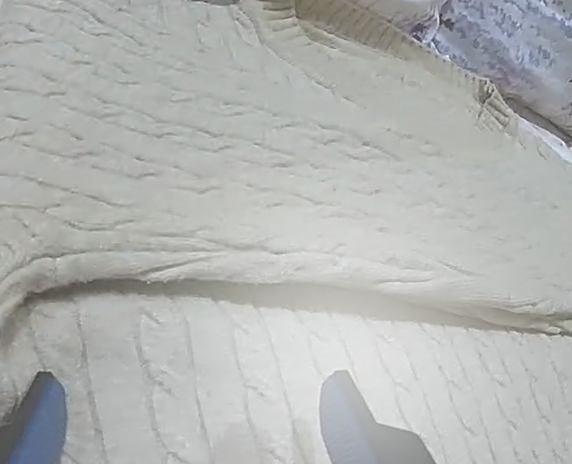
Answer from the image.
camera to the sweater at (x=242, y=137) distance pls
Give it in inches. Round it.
7in
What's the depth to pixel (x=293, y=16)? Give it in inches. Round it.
11in
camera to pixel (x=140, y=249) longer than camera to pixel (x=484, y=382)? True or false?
False
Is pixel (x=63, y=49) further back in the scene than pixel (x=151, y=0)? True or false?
False
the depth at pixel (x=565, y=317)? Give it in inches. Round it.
10in
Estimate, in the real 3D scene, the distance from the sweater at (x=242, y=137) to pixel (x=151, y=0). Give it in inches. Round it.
4in
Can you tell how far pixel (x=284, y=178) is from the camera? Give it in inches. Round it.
7in
